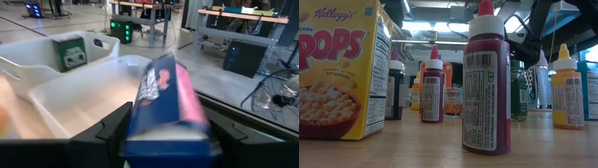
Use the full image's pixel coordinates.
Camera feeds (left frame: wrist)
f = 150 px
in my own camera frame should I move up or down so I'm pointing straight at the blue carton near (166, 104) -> up
